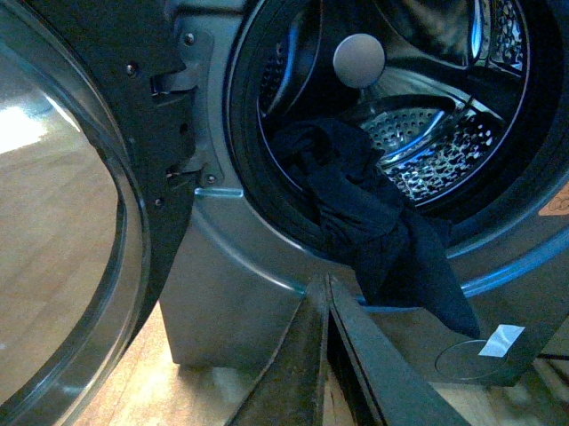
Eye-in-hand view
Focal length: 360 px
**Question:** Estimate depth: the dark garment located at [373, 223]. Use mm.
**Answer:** ~423 mm

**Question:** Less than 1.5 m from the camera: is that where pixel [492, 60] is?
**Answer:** yes

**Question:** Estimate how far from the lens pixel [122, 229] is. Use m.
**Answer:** ~0.265 m

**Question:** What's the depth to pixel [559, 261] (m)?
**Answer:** ~0.431 m

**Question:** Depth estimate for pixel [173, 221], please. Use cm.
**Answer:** ~35.5 cm

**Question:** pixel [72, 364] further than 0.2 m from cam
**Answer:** yes

